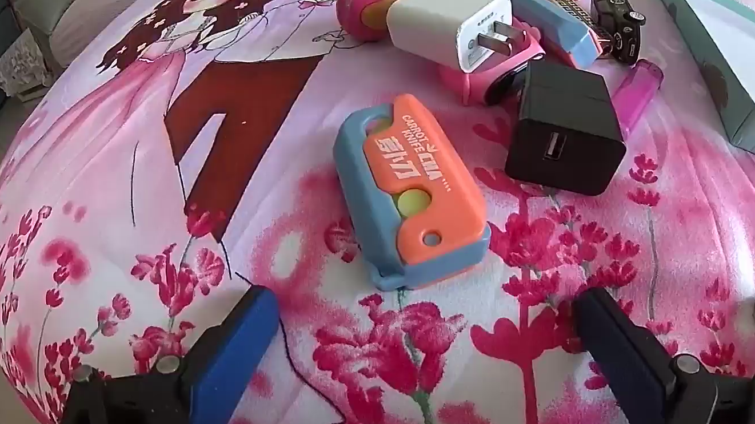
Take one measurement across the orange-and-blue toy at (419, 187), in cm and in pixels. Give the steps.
Actual size ≈ 4.0 cm
Edges: (350, 213), (467, 170)
Size in pixels = sqrt((467 - 350)^2 + (213 - 170)^2) = 125 px
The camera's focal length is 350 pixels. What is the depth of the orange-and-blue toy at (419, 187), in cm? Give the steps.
Depth = focal length * actual size / size in pixels = 350 * 4.0 / 125 = 11.2 cm
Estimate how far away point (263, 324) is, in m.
0.091
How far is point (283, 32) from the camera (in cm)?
20.4
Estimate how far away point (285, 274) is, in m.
0.109
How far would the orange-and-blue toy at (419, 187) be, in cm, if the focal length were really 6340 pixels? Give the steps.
Depth = focal length * actual size / size in pixels = 6340 * 4.0 / 125 = 202.9 cm
